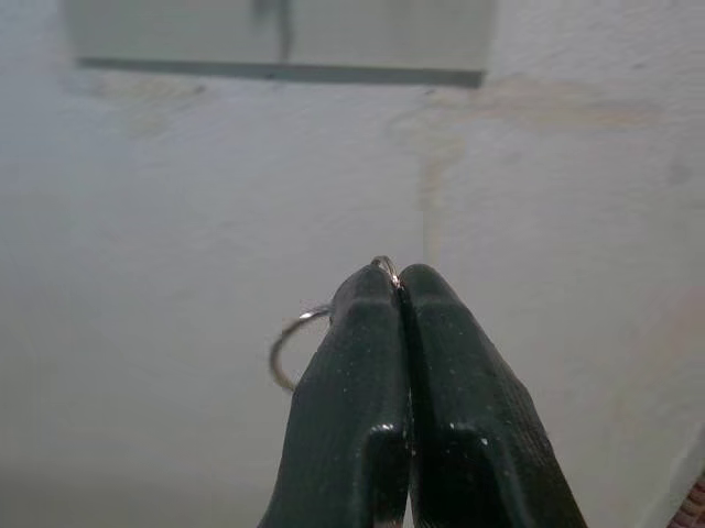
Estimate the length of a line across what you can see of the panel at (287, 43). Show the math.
Physical size ≈ 29.3 cm
Edges: (71, 43), (488, 43)
Size in the image = 488 - 71 = 417 px
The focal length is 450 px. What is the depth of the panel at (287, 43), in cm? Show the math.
Depth = focal length · physical size / size in the image = 450 · 29.3 / 417 = 31.6 cm
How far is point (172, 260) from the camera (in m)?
0.409
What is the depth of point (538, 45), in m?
0.289
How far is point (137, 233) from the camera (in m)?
0.399
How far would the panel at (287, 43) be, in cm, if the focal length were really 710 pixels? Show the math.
Depth = focal length · physical size / size in the image = 710 · 29.3 / 417 = 49.9 cm
